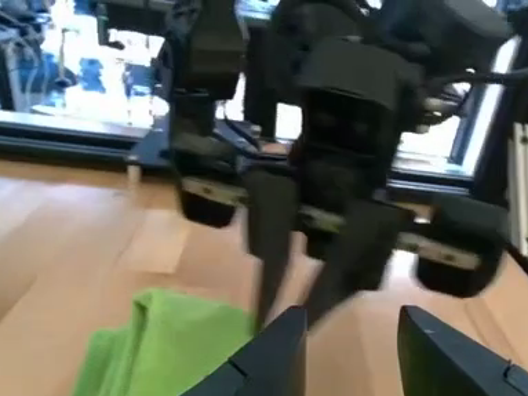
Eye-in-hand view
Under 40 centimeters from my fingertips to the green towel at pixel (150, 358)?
yes

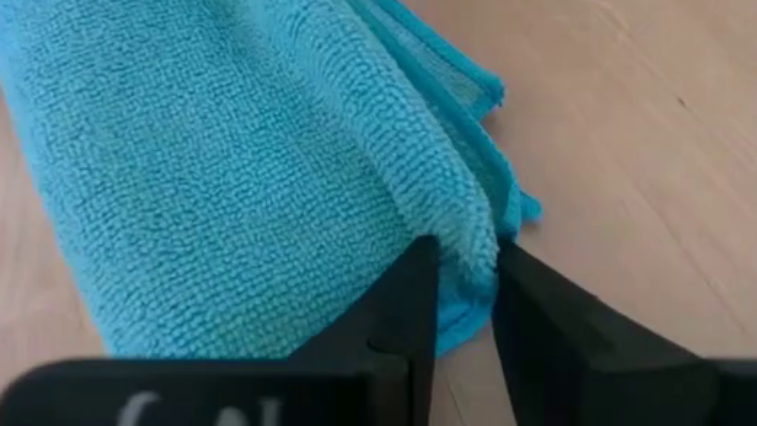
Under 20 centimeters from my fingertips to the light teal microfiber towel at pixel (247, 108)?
yes

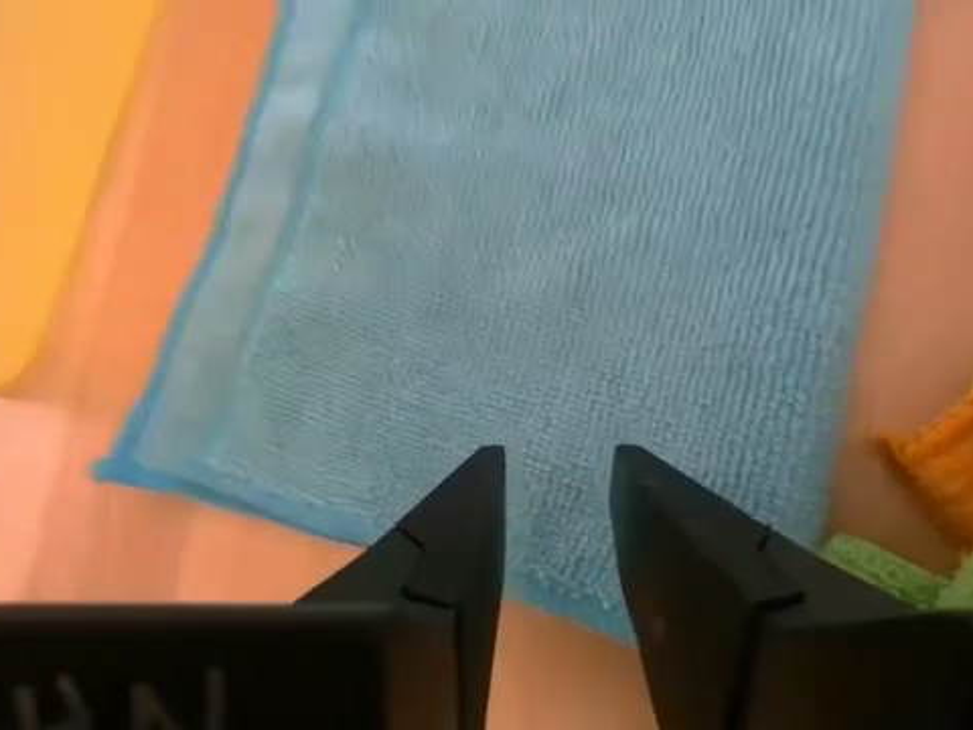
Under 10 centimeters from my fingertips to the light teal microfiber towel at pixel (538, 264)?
yes

